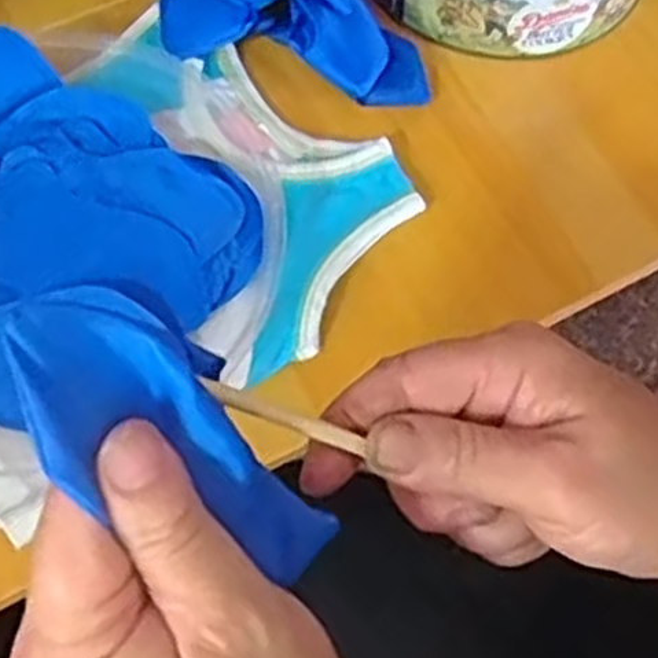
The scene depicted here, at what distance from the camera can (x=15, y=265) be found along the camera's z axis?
0.48 m

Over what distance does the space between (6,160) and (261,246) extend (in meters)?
0.14

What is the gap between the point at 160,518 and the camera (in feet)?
0.80

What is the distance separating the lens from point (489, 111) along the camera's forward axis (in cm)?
53.4

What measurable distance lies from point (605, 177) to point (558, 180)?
26mm

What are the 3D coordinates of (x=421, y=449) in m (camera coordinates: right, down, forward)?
(0.028, 0.035, 0.293)

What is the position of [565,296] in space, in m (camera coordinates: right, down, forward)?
(0.125, -0.018, 0.508)

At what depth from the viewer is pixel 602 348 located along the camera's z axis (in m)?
0.98

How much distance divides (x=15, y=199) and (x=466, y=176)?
0.23 m

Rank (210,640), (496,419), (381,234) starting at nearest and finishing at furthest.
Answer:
(210,640) < (496,419) < (381,234)

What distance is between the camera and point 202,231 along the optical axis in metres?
0.49

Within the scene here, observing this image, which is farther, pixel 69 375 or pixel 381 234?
pixel 381 234

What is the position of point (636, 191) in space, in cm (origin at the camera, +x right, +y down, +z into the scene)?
(16.8, -7.5, 51.5)

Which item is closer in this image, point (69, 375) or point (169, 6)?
point (69, 375)

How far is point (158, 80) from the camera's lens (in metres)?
0.52

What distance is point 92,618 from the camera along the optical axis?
238mm

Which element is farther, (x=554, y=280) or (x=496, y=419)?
(x=554, y=280)

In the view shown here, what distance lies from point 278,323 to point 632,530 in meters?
0.24

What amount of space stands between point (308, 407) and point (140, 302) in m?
0.10

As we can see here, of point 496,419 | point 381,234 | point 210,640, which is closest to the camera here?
point 210,640

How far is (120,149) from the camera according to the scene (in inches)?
19.82

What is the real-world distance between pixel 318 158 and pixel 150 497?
30.5 cm

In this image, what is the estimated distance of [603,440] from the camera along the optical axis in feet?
0.92
